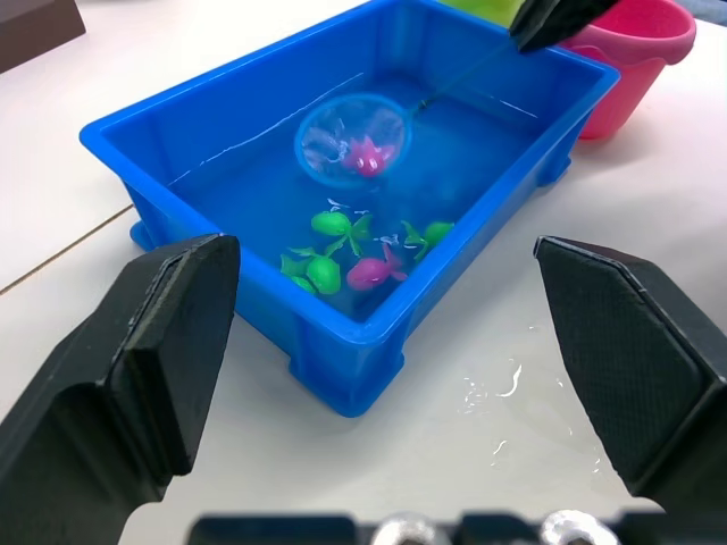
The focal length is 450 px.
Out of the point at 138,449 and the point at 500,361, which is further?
the point at 500,361

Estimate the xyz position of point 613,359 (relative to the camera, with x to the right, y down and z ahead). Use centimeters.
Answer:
(4.1, 1.4, 7.2)

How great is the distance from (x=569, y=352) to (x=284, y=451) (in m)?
0.160

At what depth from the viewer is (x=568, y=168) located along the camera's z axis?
0.354 m

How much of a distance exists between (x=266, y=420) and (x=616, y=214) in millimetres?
286

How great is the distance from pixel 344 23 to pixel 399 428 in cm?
26.9

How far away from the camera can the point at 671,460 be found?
6.2cm

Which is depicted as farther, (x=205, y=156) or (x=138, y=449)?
(x=205, y=156)

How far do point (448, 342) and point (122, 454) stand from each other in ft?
0.676

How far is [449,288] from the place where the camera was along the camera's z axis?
0.264m

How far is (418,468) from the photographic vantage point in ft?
0.684

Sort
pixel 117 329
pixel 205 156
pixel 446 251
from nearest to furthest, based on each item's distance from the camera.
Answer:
pixel 117 329, pixel 446 251, pixel 205 156

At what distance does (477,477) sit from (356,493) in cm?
5.8

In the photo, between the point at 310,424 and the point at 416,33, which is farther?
the point at 416,33

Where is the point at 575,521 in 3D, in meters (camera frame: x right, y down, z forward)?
(0.024, 0.028, 0.050)

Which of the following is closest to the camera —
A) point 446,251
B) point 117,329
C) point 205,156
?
point 117,329

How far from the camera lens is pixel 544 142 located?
0.775ft

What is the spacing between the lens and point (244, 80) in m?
0.264

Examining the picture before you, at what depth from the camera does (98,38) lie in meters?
0.426

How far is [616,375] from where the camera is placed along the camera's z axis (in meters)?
0.072

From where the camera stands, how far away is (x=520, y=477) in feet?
0.683

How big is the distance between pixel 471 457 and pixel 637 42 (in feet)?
1.024

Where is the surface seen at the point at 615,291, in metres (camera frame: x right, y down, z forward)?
(0.041, 0.003, 0.072)
